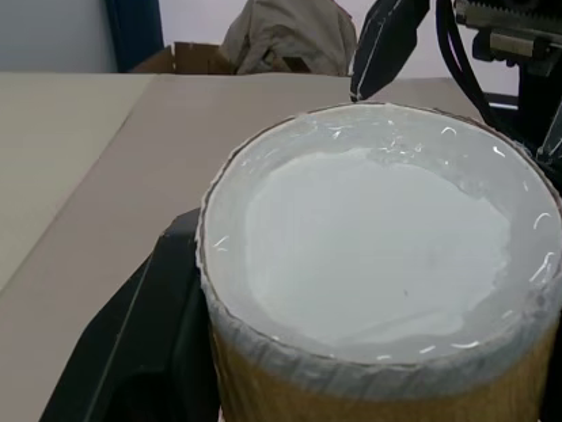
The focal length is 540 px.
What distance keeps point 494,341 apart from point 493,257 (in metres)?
0.01

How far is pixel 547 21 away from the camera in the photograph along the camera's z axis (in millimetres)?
172

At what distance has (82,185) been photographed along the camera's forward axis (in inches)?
19.37

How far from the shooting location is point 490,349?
5.8 centimetres

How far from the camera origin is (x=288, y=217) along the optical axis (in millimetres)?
75

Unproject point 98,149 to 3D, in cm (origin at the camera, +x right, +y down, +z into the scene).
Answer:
(-18.2, -6.2, 54.7)

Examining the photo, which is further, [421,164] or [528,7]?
[528,7]

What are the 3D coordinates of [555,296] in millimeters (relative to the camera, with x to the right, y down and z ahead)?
(33, 10, 62)

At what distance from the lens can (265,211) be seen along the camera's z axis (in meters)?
0.07

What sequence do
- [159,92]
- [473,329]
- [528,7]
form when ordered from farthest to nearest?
1. [159,92]
2. [528,7]
3. [473,329]

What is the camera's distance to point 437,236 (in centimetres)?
7.1

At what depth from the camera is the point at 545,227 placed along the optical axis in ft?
0.22

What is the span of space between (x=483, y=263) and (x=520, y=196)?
12mm

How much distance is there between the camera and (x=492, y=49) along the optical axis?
0.19 meters

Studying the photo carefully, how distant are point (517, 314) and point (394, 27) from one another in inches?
5.50

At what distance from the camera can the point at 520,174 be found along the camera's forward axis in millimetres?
73

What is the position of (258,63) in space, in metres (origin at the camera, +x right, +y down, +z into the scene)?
(-0.046, -0.312, 1.121)

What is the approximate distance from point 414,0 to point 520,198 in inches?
5.21

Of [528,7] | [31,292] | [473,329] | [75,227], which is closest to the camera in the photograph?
[473,329]

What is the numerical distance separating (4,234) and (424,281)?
1.426 feet

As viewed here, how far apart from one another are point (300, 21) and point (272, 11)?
63 mm

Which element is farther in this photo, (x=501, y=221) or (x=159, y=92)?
(x=159, y=92)

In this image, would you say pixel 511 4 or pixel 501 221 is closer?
pixel 501 221
